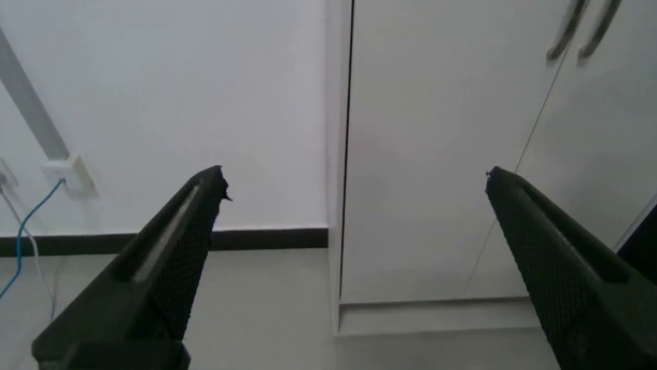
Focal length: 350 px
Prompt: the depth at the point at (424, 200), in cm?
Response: 47 centimeters

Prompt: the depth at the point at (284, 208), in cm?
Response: 77 centimeters

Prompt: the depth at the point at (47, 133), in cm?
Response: 62 centimeters

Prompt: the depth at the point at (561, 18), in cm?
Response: 34 centimeters

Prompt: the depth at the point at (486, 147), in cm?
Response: 42 centimeters

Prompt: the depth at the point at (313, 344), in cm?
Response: 69 centimeters

